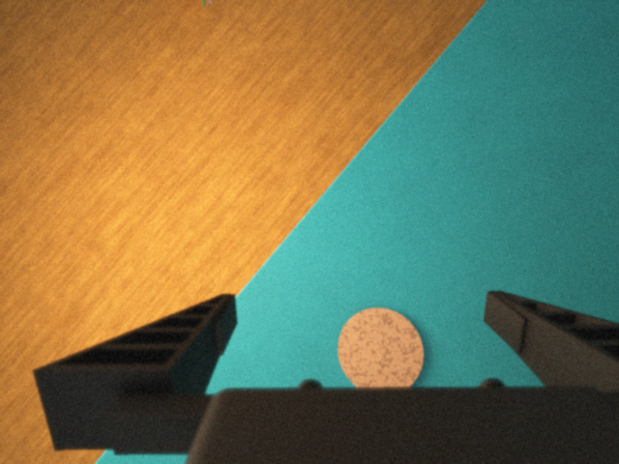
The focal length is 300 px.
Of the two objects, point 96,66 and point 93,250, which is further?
point 96,66

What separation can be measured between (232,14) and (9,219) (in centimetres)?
136.7

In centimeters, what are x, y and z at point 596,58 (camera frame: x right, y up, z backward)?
(31.9, 19.3, -33.5)

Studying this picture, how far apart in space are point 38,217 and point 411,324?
5.451 feet

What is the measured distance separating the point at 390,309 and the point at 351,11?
1406 millimetres

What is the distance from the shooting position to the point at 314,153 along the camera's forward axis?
1196mm

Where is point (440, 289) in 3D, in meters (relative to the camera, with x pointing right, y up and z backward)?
(0.138, -0.061, -0.318)

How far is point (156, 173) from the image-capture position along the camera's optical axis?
1284 mm

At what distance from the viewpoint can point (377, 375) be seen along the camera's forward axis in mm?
308

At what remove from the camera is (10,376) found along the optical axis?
122.0 cm

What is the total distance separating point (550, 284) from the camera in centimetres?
30.4

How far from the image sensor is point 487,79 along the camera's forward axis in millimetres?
349

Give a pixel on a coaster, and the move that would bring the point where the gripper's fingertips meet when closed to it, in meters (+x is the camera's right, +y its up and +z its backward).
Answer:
(380, 349), offset (0.056, -0.095, -0.204)

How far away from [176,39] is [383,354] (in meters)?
1.633

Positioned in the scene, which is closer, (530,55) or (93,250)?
(530,55)

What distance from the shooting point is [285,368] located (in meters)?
0.326

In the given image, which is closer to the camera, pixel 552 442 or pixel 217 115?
pixel 552 442

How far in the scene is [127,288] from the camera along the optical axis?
3.979 feet
